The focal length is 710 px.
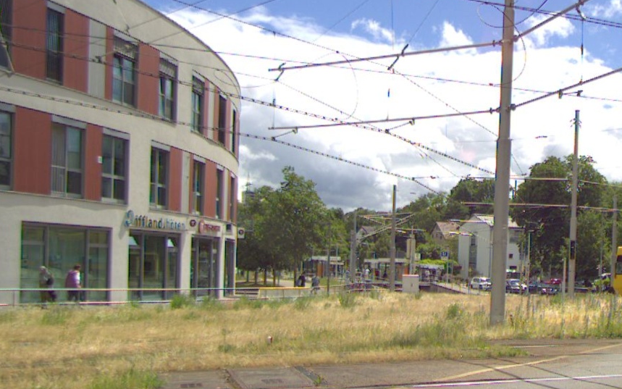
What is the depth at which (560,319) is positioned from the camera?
51.5ft

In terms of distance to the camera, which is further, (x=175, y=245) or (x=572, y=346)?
(x=175, y=245)

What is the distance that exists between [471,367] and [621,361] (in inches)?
105

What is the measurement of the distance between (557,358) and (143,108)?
85.4ft

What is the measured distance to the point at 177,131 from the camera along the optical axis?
119 ft

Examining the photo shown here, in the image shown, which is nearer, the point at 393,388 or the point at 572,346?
the point at 393,388

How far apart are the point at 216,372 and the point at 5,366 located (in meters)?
3.16

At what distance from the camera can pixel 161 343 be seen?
13.4m

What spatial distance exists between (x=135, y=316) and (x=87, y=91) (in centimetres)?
1496

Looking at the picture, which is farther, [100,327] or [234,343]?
[100,327]

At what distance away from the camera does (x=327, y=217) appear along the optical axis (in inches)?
1853

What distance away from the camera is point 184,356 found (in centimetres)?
1115

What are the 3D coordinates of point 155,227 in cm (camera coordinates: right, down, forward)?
(-700, 152, 3446)

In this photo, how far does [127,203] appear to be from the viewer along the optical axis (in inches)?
1273

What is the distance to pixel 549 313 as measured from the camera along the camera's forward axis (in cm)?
1752

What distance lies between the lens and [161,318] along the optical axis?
16903 millimetres

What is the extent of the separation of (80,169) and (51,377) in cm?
2171

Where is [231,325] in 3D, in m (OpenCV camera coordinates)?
(-1.69, 2.75, 15.78)

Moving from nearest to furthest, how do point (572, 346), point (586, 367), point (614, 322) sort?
point (586, 367) < point (572, 346) < point (614, 322)

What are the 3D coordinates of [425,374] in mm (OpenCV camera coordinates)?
(1544, 2333, 9407)

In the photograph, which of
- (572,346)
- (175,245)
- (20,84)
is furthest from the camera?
(175,245)

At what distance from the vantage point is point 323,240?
1808 inches

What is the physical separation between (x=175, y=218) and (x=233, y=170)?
484 inches
